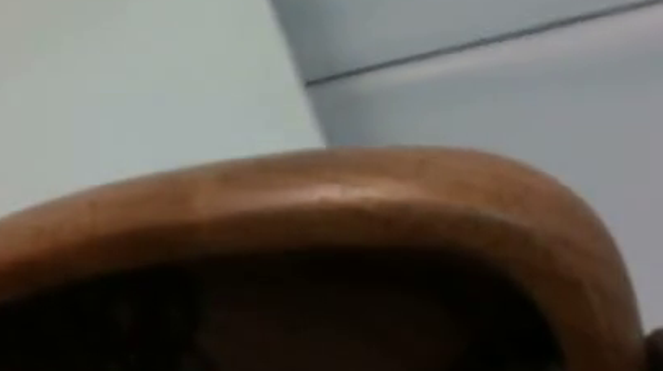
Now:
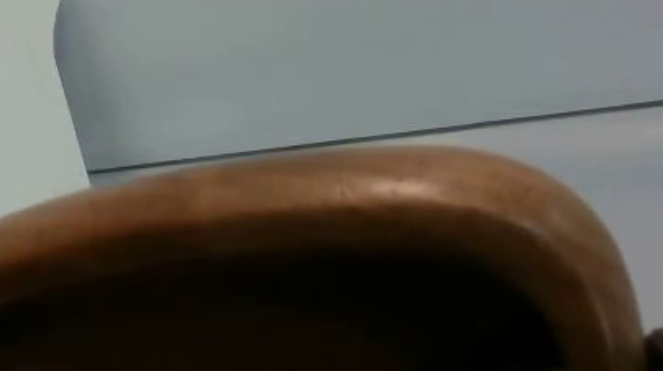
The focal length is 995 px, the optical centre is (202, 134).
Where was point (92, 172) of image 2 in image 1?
[308, 80]
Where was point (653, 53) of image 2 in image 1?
out of view
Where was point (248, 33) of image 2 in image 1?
out of view
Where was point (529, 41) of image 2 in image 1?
out of view
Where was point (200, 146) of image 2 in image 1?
[414, 41]
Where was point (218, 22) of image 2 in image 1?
out of view
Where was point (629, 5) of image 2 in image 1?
out of view
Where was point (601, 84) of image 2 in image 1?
out of view
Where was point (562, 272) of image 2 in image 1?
on the gripper
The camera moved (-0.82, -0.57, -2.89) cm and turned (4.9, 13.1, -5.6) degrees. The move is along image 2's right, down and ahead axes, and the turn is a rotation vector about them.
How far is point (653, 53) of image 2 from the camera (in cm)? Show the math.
Match in image 1: out of view, so can't triangulate
Estimated depth ≈ 50.1 cm
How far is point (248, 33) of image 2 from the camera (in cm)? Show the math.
Match in image 1: out of view, so can't triangulate
Estimated depth ≈ 58.6 cm
